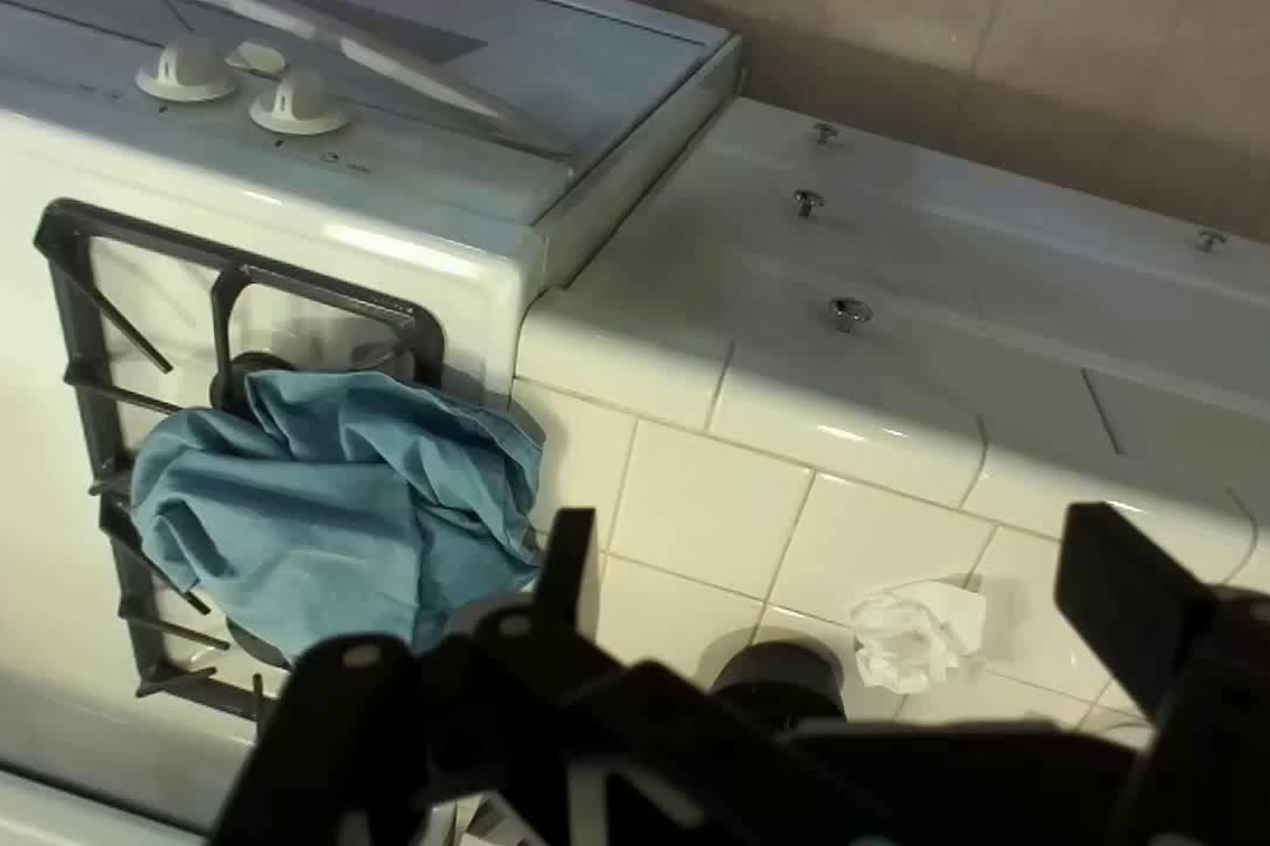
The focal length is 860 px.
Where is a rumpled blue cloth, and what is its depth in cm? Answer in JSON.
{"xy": [326, 529], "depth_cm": 51.2}
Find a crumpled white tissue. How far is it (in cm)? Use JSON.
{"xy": [915, 638], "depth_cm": 56.5}
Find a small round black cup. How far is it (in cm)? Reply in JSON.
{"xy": [780, 672], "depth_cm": 58.7}
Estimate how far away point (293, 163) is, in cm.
50.7
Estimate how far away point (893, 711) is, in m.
0.621
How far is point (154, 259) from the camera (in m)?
0.524
